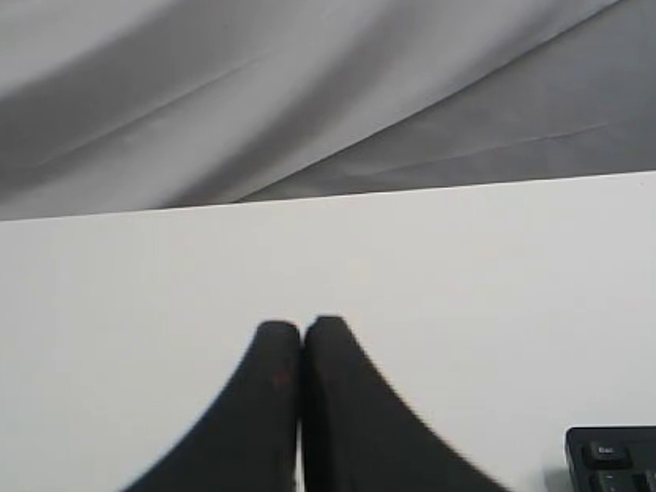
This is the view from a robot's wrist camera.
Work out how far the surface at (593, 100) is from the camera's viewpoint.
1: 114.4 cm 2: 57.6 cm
1: 114.4 cm
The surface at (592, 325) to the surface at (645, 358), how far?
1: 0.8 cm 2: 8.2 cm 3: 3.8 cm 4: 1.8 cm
3: 3.8 cm
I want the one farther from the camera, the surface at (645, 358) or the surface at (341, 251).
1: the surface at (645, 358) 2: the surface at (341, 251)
2: the surface at (341, 251)
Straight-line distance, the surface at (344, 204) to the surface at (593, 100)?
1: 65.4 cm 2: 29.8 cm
1: 65.4 cm
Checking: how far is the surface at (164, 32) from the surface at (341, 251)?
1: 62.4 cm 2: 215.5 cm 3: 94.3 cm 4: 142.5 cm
1: 62.4 cm
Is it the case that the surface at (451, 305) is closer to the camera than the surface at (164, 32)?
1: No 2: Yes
2: Yes
